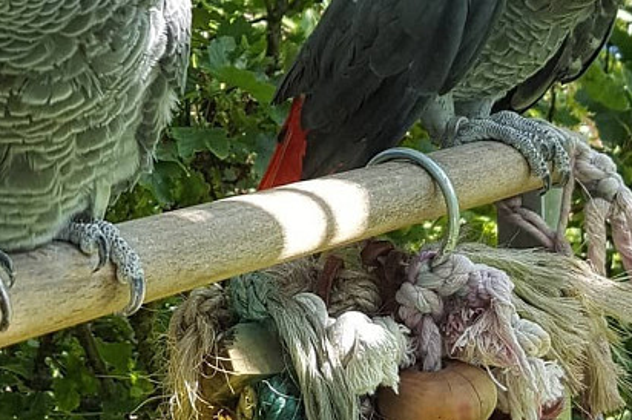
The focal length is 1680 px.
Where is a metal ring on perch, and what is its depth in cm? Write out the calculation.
Pixel: (439, 183)
Opposite edges: (401, 147), (459, 235)
Apparent span = √((459 − 401)² + (235 − 147)²) = 105 px
Real span ≈ 4.0 cm
Depth = focal length × real span ÷ apparent span = 1680 × 4.0 ÷ 105 = 64.0 cm
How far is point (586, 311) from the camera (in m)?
0.65
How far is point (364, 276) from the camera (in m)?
0.64
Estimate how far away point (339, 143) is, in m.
0.84
